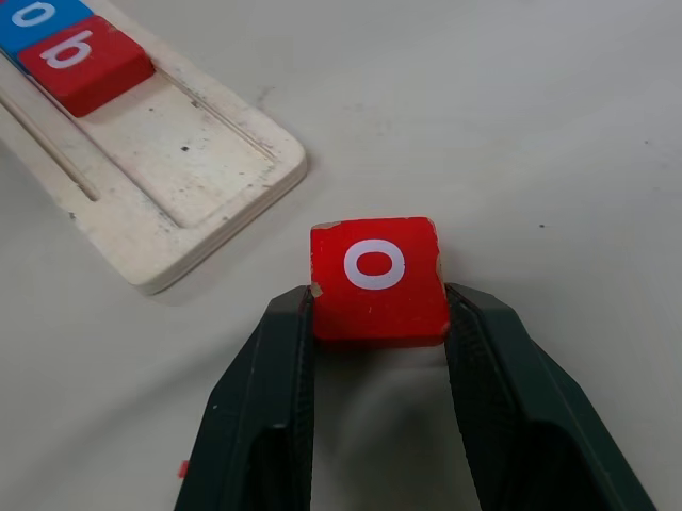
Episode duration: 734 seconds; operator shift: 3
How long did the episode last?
734 seconds
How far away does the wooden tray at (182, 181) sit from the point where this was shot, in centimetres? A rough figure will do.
12 cm, roughly.
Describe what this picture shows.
A dark two-fingered gripper holds a lettered block above a pale surface, near a light-coloured tray holding other lettered blocks.
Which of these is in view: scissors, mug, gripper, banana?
Gripper
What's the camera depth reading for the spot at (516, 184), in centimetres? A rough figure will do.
11 cm.
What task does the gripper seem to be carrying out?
It seems to be picking up or placing lettered blocks, perhaps to fill the tray.
